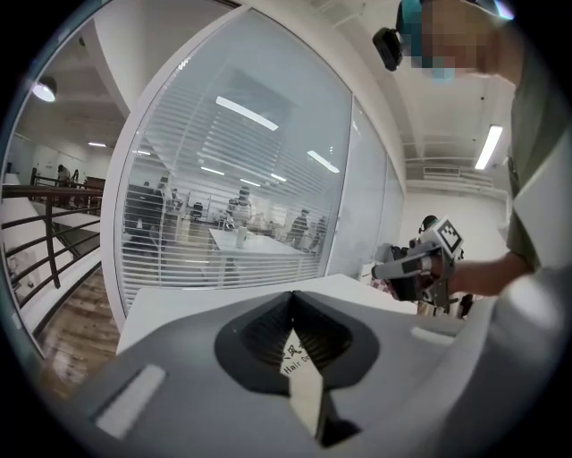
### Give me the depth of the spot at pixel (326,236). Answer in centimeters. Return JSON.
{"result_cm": 84.3}

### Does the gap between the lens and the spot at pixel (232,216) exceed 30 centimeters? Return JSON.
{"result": true}

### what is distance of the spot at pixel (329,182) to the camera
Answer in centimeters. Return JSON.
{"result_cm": 78.2}

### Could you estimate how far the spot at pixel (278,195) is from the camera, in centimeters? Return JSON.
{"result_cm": 60.3}

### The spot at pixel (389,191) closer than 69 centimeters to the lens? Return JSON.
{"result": false}

